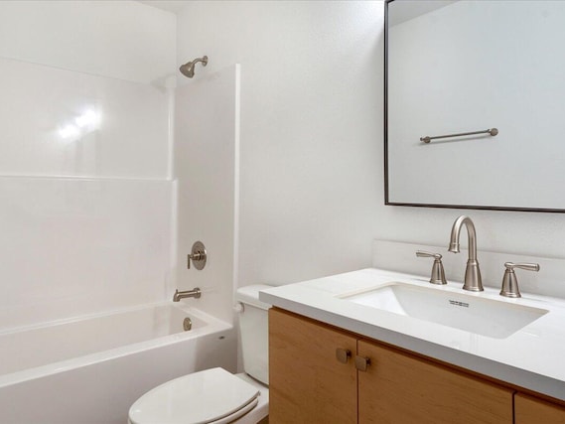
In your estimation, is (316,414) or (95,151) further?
(95,151)

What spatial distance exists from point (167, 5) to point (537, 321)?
8.70ft

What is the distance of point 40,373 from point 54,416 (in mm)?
184

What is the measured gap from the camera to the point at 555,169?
1.05 m

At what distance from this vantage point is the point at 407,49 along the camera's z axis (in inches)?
53.8

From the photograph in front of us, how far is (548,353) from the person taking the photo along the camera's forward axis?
67 centimetres

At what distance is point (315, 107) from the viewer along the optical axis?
1.71 m

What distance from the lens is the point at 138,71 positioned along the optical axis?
2494 millimetres

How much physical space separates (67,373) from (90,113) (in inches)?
58.5

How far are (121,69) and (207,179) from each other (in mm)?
914

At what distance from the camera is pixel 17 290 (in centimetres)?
201

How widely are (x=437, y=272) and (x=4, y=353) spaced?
208 cm

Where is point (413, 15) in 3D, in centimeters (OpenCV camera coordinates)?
(45, -68, 135)

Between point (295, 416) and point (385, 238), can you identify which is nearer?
point (295, 416)

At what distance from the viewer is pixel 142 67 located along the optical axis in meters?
2.51

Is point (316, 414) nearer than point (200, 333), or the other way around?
point (316, 414)

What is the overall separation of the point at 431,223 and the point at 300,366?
67 cm

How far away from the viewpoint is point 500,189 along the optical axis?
1153 mm

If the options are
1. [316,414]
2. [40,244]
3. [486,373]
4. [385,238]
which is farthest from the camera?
[40,244]

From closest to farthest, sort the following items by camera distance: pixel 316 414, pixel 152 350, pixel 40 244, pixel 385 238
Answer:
pixel 316 414 < pixel 385 238 < pixel 152 350 < pixel 40 244

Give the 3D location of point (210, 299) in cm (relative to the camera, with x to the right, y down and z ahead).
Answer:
(-43, 51, 225)

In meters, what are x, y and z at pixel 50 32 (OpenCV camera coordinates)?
(-1.31, -1.01, 2.13)

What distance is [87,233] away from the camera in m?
2.25
